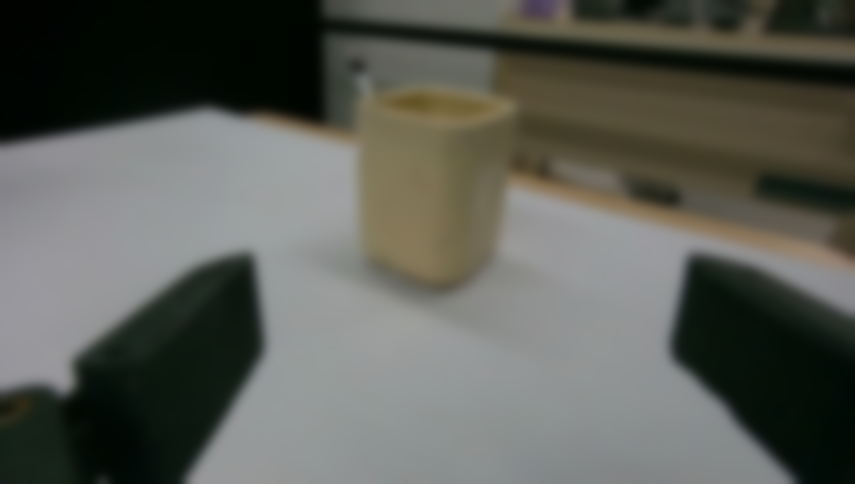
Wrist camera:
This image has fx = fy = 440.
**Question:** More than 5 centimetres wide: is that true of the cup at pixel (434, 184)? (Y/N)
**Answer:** Y

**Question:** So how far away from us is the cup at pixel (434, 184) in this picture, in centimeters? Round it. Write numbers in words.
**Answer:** twenty-four centimetres

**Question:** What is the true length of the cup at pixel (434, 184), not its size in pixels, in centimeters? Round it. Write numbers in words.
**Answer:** fourteen centimetres

